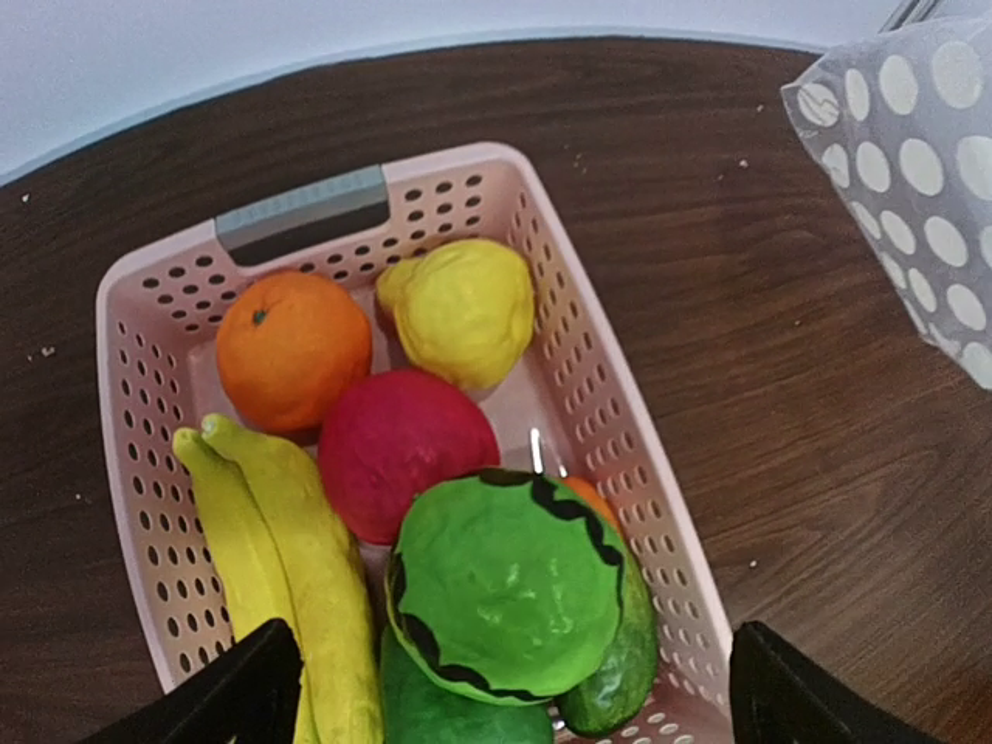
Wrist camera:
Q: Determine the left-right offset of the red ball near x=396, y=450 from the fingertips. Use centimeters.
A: About 4.5 cm to the left.
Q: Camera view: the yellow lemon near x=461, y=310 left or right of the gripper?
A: Should be left.
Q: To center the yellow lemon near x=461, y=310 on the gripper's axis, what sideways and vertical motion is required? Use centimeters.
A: You'd move 2.3 cm to the left and 2.6 cm up.
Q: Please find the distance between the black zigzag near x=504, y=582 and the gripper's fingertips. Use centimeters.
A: About 4.2 cm from the black zigzag near x=504, y=582.
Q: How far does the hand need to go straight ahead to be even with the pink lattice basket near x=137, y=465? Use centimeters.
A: 8.6 cm in the pointing direction.
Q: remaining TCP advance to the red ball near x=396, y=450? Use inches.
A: 4.0 in.
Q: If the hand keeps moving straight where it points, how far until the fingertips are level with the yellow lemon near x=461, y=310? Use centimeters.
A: 15.0 cm.
